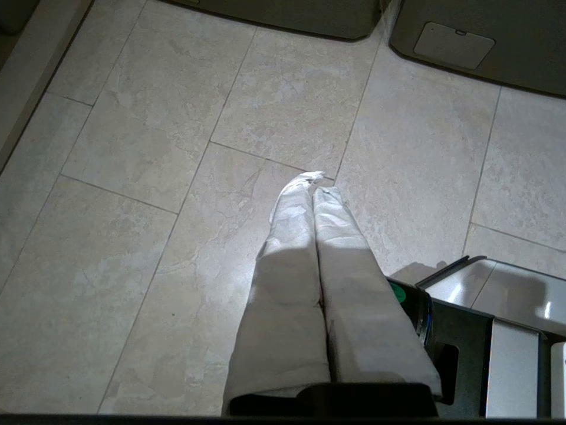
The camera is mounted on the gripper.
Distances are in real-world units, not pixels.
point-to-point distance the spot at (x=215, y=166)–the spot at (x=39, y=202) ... 18.2 in
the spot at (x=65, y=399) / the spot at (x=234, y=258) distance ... 19.7 in
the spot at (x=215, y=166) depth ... 39.1 in
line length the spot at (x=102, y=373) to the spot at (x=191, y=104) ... 27.8 in
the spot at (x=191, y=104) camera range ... 40.9 in
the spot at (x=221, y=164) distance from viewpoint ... 39.1 in
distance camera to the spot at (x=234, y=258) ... 36.8 in
